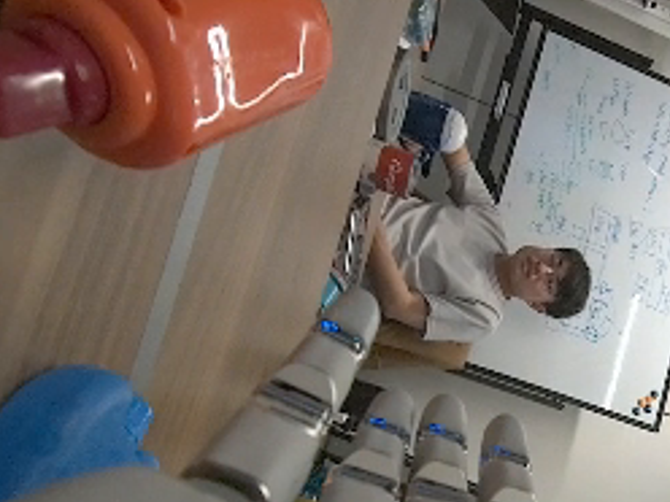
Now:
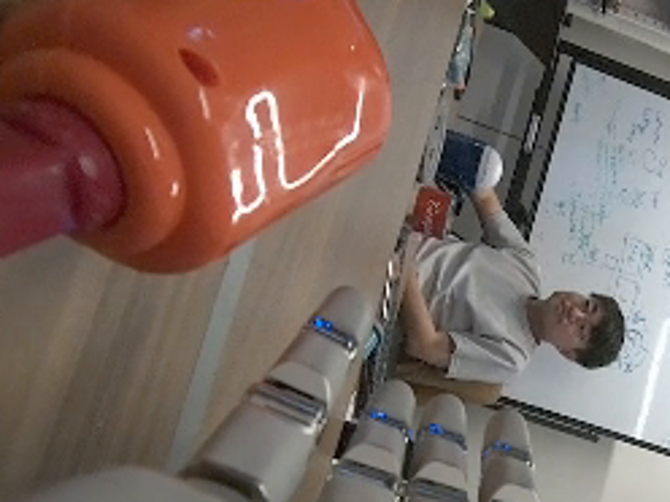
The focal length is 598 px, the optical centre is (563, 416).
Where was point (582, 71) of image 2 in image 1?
[552, 39]
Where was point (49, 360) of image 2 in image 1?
[40, 243]
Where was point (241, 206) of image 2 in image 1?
[201, 117]
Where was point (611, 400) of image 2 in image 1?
[577, 370]
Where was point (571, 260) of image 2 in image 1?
[538, 229]
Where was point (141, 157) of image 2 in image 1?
[123, 68]
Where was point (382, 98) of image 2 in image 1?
[323, 40]
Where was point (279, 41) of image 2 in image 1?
out of view
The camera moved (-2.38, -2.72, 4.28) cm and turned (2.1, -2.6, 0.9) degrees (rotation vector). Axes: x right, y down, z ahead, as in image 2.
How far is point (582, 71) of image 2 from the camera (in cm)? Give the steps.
In image 1: (552, 39)
Lens distortion: small, but non-square pixels can throw off triangulation
Depth ≈ 204.0 cm
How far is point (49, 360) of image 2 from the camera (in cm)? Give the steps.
In image 1: (40, 243)
Lens distortion: small, but non-square pixels can throw off triangulation
Depth ≈ 15.5 cm
